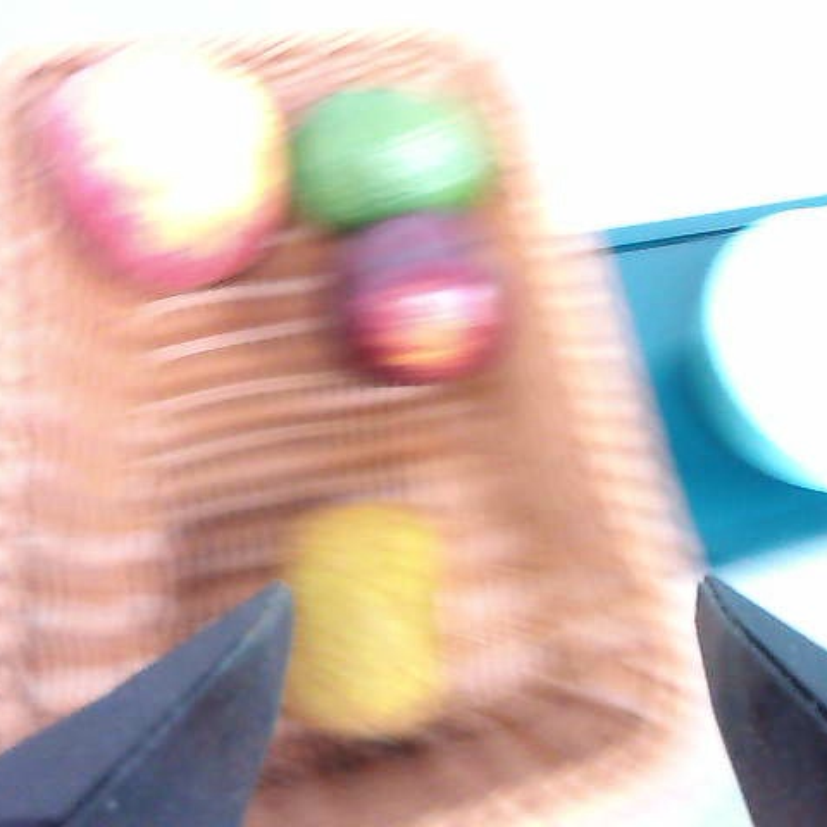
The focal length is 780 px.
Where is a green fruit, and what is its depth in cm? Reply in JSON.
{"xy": [390, 159], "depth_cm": 27.8}
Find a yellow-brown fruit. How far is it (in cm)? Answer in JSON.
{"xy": [366, 617], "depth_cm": 22.8}
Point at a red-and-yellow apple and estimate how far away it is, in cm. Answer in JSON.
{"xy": [166, 164], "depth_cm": 24.9}
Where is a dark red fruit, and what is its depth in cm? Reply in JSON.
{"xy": [424, 298], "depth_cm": 25.7}
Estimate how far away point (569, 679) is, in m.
0.266
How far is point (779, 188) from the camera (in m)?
0.386
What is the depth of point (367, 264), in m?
0.266
